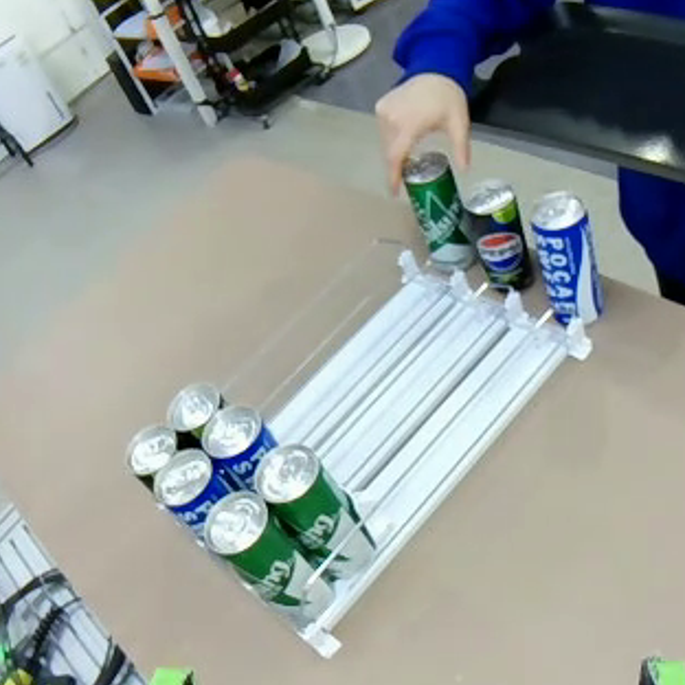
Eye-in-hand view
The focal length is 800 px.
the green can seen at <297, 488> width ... 5.2cm
